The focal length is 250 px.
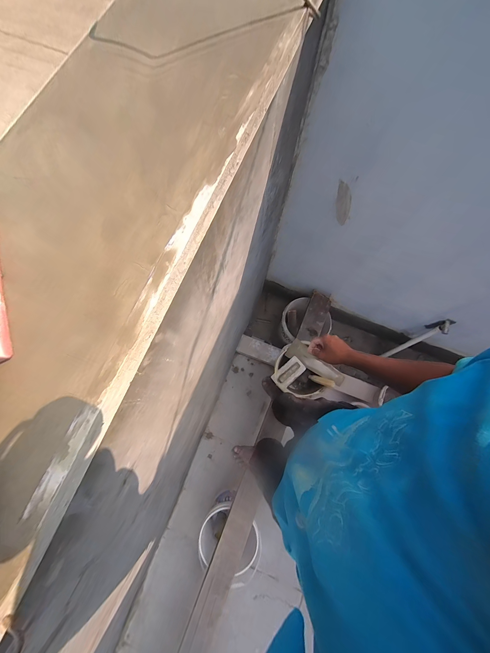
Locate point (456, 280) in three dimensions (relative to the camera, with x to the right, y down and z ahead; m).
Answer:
(0.957, -0.207, 1.113)

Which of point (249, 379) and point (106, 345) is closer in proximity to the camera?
point (106, 345)

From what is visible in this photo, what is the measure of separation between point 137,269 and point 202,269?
0.160 metres

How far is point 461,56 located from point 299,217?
0.719 meters

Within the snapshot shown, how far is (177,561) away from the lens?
138.6 cm

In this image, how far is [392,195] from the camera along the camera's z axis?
809 millimetres

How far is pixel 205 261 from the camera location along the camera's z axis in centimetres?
38.4

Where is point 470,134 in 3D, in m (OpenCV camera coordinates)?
(0.496, -0.422, 0.541)

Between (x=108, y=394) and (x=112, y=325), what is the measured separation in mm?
59

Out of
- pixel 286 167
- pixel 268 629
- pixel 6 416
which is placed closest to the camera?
pixel 6 416

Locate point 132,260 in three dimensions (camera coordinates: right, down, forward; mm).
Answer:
(-106, -63, 233)

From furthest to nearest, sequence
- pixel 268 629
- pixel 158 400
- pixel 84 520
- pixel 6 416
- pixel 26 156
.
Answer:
1. pixel 268 629
2. pixel 158 400
3. pixel 84 520
4. pixel 26 156
5. pixel 6 416

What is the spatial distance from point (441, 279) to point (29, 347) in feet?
4.746

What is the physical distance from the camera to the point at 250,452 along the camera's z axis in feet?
3.968

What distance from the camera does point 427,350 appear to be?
1647 millimetres

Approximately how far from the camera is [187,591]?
1.340 meters

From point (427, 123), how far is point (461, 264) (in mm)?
739

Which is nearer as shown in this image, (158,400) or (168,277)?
(168,277)

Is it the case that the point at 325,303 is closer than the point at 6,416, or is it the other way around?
the point at 6,416

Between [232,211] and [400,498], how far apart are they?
0.407 metres

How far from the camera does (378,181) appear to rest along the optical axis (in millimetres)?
781

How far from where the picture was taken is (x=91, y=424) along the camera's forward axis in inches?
7.82

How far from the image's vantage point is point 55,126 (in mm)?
266
